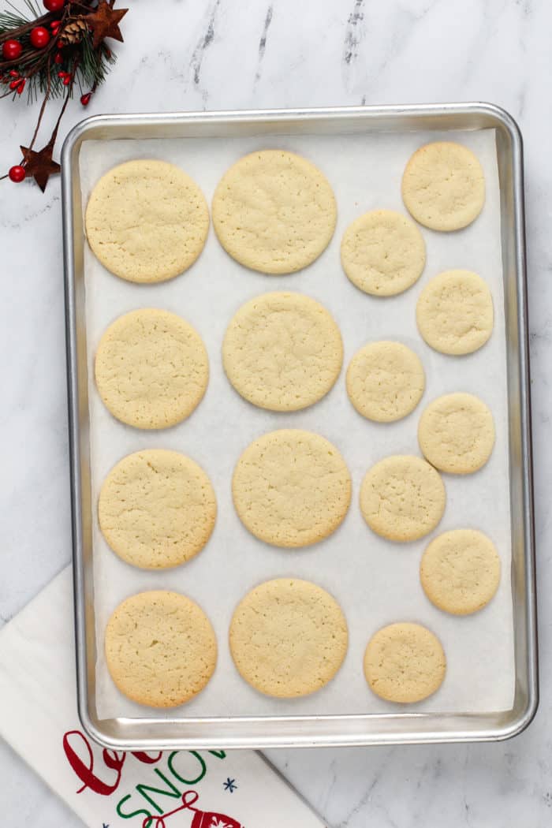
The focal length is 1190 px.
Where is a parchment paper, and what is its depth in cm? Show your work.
Location: (362, 441)
Opposite edges: (283, 138), (345, 710)
Size in the image = √((345 - 283)² + (710 - 138)²) = 575 px
True size ≈ 41.6 cm
Distance = focal length × true size / size in the image = 1190 × 41.6 / 575 = 86.1 cm
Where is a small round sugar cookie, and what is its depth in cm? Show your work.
Location: (146, 221)
Opposite edges: (95, 186), (197, 255)
Size in the image = √((197 - 95)² + (255 - 186)²) = 123 px
True size ≈ 9.0 cm
Distance = focal length × true size / size in the image = 1190 × 9.0 / 123 = 87.1 cm
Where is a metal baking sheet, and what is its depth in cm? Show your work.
Location: (515, 423)
Opposite edges: (301, 114), (301, 740)
Size in the image = 740 - 114 = 626 px
True size ≈ 44.8 cm
Distance = focal length × true size / size in the image = 1190 × 44.8 / 626 = 85.2 cm
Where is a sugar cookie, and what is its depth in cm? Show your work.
Location: (274, 211)
Opposite edges: (231, 166), (317, 258)
Size in the image = √((317 - 231)² + (258 - 166)²) = 126 px
True size ≈ 9.0 cm
Distance = focal length × true size / size in the image = 1190 × 9.0 / 126 = 85.0 cm
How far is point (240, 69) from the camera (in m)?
0.89
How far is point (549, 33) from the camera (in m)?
0.89
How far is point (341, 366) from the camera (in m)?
0.86
